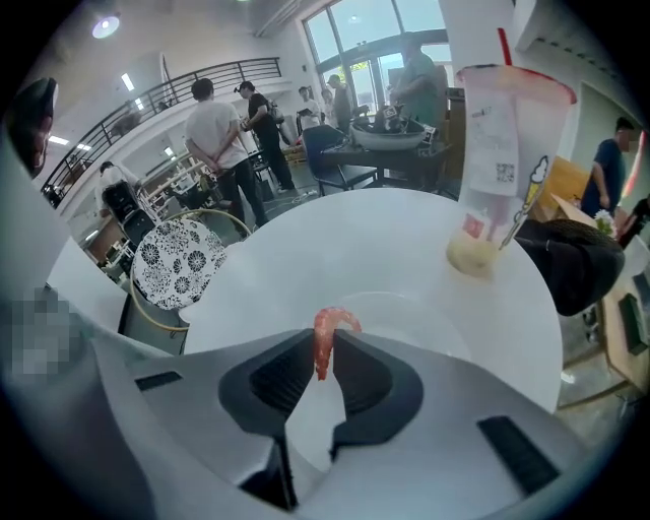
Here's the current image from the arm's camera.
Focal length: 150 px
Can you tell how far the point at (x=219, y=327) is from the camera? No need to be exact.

0.17 metres

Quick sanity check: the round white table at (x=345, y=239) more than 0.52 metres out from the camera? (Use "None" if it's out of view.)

nope

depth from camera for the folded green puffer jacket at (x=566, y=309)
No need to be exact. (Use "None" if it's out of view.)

None

